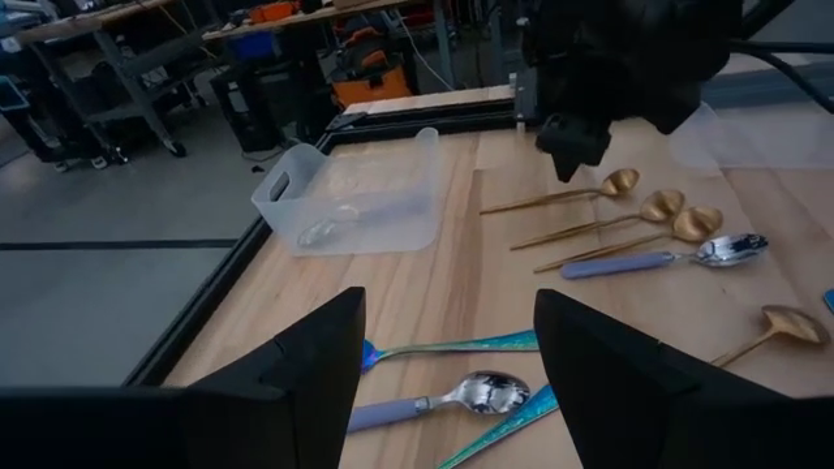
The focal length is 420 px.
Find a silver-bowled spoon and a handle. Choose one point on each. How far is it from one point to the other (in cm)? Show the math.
Silver-bowled spoon: pixel (725, 252), depth ≈ 35.4 cm
Handle: pixel (583, 269), depth ≈ 38.1 cm
Gap in the image plane ≈ 11.2 cm
Depth gap = 38.1 − 35.4 = 2.7 cm
Straight-line distance = √(gap in the image plane² + depth gap²) = √(11.2² + 2.7²) = 11.5 cm
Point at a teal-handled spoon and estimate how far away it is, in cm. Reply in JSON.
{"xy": [514, 343], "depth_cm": 33.7}
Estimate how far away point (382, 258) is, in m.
0.458
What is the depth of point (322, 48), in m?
3.182
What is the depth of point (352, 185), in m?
0.592
